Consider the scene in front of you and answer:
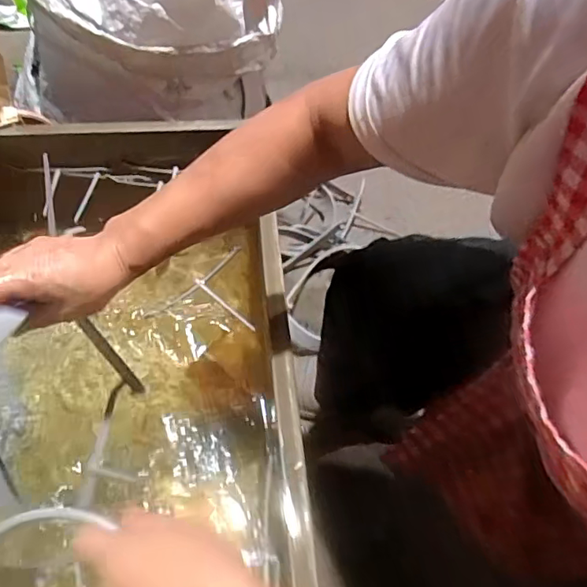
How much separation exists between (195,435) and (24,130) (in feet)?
1.613

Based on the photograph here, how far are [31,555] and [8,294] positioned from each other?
0.857 ft

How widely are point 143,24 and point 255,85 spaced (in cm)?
36.6

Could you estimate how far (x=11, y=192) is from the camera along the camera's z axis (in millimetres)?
738

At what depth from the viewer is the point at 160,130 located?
72.4cm

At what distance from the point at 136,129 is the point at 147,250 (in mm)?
400

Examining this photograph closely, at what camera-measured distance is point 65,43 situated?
0.712 m

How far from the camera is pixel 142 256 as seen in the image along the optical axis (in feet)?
1.297

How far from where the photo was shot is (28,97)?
882 mm

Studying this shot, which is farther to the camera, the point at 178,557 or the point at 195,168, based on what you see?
the point at 195,168

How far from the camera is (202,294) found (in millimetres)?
654

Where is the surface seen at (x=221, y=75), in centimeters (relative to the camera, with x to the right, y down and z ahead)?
(-11.5, -33.6, 75.8)

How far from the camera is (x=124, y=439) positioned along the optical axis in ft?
1.783

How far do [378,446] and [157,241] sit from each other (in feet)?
0.965

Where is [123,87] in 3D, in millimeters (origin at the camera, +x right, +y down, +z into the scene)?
(-267, -322, 746)

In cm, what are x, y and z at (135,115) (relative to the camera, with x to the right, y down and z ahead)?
(-26.3, -29.5, 79.8)

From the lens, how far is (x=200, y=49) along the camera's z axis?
68.1 centimetres

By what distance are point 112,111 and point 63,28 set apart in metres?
0.150

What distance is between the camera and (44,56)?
29.68 inches
